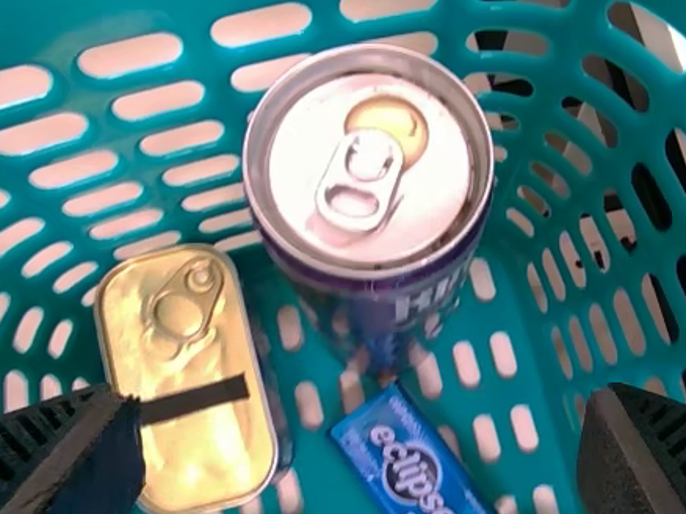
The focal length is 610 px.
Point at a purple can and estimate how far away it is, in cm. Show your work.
Position in the image: (368, 146)
Endpoints: (245, 163), (478, 241)
Size in pixels = √((478 - 245)² + (241 - 163)²) = 246 px
Physical size ≈ 5.5 cm
Depth = focal length × physical size / size in pixels = 610 × 5.5 / 246 = 13.6 cm
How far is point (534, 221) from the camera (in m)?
0.245
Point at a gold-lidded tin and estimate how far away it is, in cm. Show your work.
Position in the image: (174, 333)
Endpoints: (158, 253), (223, 506)
Size in pixels = √((223 - 158)² + (506 - 253)²) = 261 px
Physical size ≈ 9.9 cm
Depth = focal length × physical size / size in pixels = 610 × 9.9 / 261 = 23.1 cm
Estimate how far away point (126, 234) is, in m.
0.224
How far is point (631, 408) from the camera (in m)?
0.105
